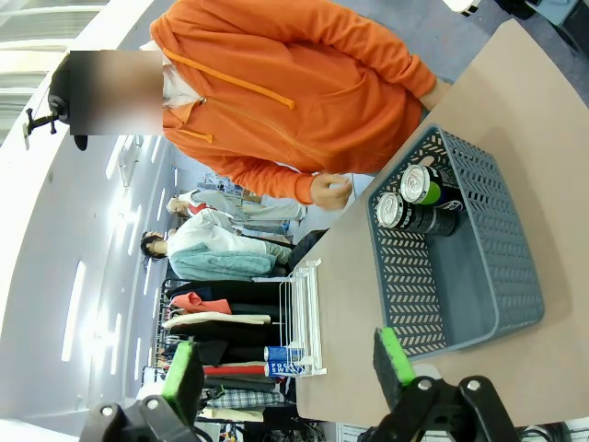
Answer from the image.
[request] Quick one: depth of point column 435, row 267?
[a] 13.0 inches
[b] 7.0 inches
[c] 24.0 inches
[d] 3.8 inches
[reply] c
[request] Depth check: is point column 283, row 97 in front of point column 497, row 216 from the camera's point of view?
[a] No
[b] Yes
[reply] a
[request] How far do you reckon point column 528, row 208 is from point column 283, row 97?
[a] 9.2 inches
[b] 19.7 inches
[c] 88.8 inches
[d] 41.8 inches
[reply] b
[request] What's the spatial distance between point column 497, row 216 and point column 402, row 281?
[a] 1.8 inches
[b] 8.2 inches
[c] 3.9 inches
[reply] b
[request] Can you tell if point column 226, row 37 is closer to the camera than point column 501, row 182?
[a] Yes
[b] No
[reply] b
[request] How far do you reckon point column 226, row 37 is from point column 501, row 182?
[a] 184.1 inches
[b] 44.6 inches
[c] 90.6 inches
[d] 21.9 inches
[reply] d
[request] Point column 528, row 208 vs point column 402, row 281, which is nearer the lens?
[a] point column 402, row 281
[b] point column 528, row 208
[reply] b
